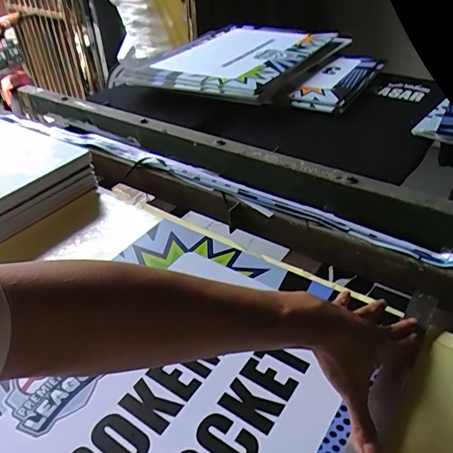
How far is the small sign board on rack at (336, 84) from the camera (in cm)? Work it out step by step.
Opposite edges: (290, 103), (383, 63)
Actual size ≈ 27.7 cm
Apparent size = √((383 − 290)² + (103 − 63)²) = 101 px
Focal length ≈ 420 px
Distance = focal length × actual size / apparent size = 420 × 27.7 / 101 = 115.2 cm
